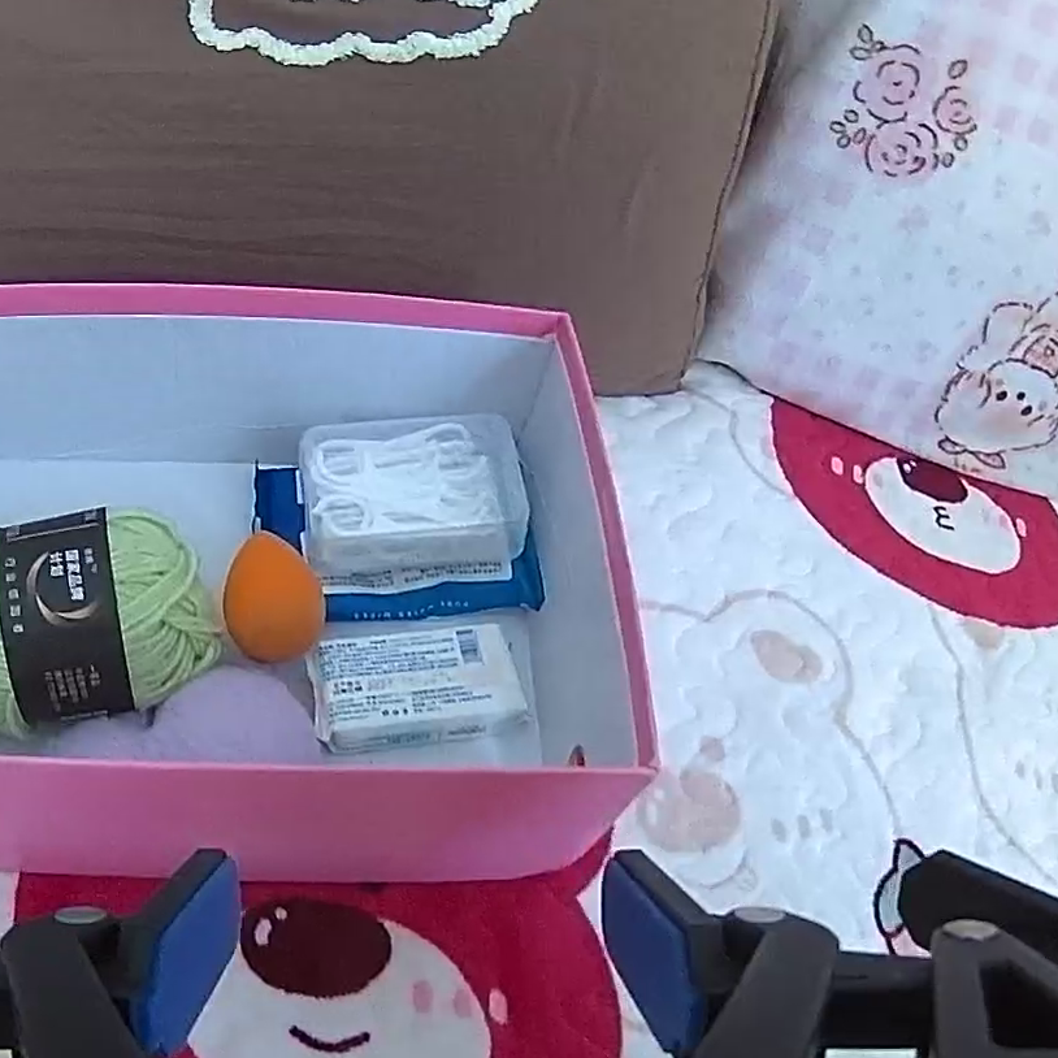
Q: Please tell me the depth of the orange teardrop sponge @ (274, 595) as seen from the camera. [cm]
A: In this image, the depth of the orange teardrop sponge @ (274, 595) is roughly 37.2 cm.
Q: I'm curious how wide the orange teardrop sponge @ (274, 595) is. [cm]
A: The orange teardrop sponge @ (274, 595) is approximately 4.1 cm in width.
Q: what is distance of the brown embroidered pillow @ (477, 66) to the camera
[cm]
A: From where the picture was taken, the brown embroidered pillow @ (477, 66) is about 35.8 cm away.
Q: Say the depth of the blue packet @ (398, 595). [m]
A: The estimated depth of the blue packet @ (398, 595) from the camera is 0.418 m.
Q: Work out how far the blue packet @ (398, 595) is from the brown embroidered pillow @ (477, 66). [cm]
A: In the real scene, the blue packet @ (398, 595) and the brown embroidered pillow @ (477, 66) are separated by 23.3 cm, point to point.
